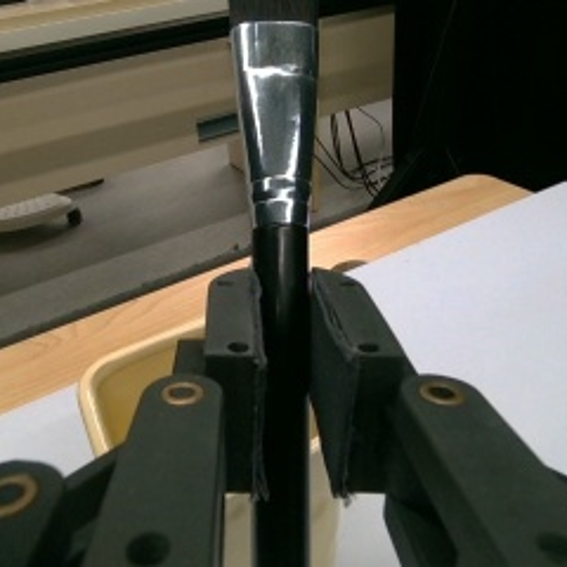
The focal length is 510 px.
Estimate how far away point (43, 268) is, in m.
1.682
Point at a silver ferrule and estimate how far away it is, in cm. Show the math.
Location: (275, 57)
Opposite edges: (242, 127), (315, 121)
Apparent size = sqrt((315 - 242)^2 + (127 - 121)^2) = 73 px
Actual size ≈ 1.3 cm
Distance from the camera = focal length * actual size / apparent size = 510 * 1.3 / 73 = 9.1 cm
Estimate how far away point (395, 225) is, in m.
0.514
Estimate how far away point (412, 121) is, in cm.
138.8
